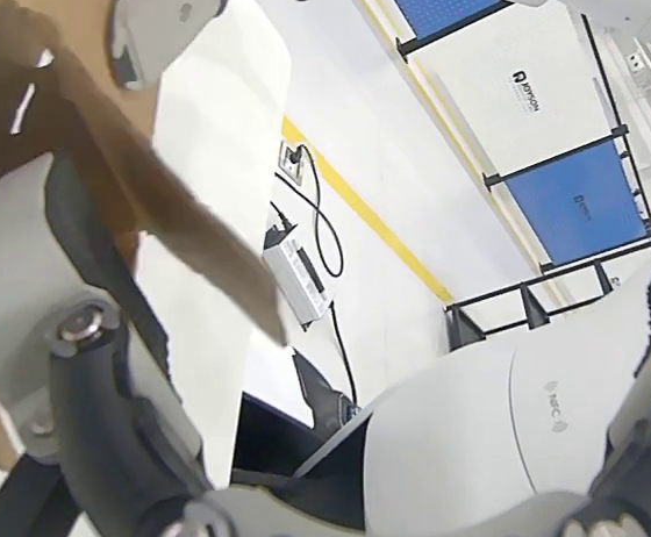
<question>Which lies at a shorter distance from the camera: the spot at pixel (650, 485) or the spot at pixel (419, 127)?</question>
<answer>The closer one is the spot at pixel (650, 485).</answer>
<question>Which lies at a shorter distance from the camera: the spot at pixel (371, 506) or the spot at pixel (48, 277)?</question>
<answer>The closer one is the spot at pixel (48, 277).</answer>
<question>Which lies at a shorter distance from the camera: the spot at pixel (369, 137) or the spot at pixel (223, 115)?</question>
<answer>The closer one is the spot at pixel (223, 115).</answer>
